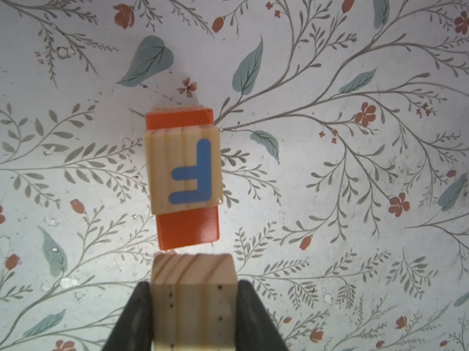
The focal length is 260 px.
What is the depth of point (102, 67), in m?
0.142
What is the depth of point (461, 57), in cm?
18.3
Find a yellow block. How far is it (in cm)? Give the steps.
Position in the image: (170, 145)
Opposite edges: (180, 127), (189, 209)
Apparent size = sqrt((189 - 180)^2 + (209 - 127)^2) = 82 px
Actual size: about 3.1 cm
Distance = focal length * actual size / apparent size = 260 * 3.1 / 82 = 9.8 cm
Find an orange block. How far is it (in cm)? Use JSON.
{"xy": [191, 227], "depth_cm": 12.0}
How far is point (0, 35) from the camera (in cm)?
13.1
